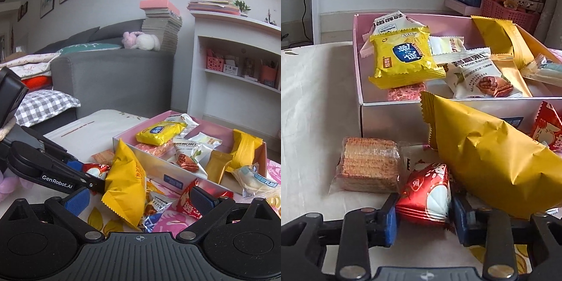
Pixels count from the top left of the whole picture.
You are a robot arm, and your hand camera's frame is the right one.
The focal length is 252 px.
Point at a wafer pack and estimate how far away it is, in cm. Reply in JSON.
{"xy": [369, 164], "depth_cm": 16.6}
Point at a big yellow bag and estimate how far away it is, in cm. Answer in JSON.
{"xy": [498, 160], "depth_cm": 13.8}
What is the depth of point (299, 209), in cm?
15.3
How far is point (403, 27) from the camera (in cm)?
25.9
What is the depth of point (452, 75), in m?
0.238
